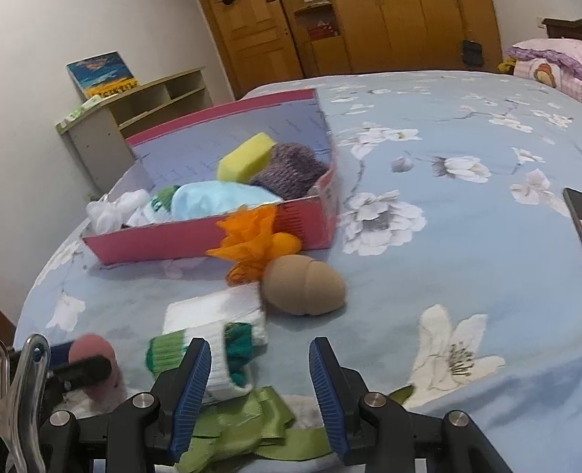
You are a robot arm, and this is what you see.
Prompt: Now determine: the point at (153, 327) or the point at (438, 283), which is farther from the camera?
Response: the point at (153, 327)

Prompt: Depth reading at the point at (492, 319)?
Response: 14.8 cm

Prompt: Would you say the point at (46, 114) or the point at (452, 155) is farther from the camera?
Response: the point at (46, 114)

